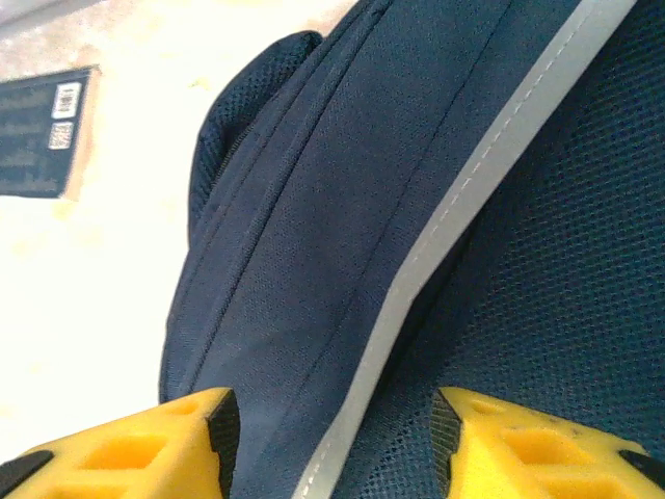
Range to the barcode at pixel <64, 100> in mm? Leave out the unit.
382

what depth is the spot at pixel <568, 462> at
Use mm. Leave out the unit.
65

Give me the range from the camera to the spot at pixel <51, 207>. Use mm. Leave out the unit.
387

Next, the distance between the spot at pixel <568, 462> and the barcode at pixel <64, 100>. Use mm. Leave out the unit.
466

Camera distance of the spot at pixel <19, 365> in mm? Leave out the unit.
378

is the spot at pixel <205, 454> further away than 160 mm from cam
(Y/N)
N

Next, the distance between the spot at pixel <205, 454> and the spot at pixel <51, 207>. Use mm. Leave out the unit.
406

